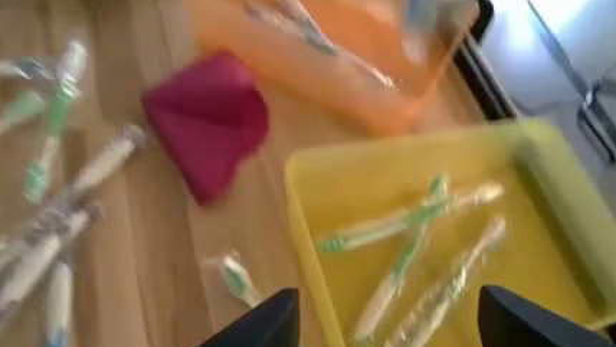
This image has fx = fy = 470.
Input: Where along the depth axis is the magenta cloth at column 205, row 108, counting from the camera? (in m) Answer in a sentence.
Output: The distance from the camera to the magenta cloth at column 205, row 108 is 0.406 metres.
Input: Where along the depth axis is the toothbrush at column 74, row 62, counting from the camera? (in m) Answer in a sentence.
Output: The distance from the camera to the toothbrush at column 74, row 62 is 0.418 metres.
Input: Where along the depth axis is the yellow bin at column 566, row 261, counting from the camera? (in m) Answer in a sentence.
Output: The distance from the camera to the yellow bin at column 566, row 261 is 0.425 metres.
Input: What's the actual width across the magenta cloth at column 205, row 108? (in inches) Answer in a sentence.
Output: To fit around the magenta cloth at column 205, row 108, the fingers should spread 3.7 inches.
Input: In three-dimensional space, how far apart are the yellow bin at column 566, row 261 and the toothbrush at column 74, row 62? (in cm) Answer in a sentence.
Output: The yellow bin at column 566, row 261 and the toothbrush at column 74, row 62 sit about 48.3 centimetres from each other.
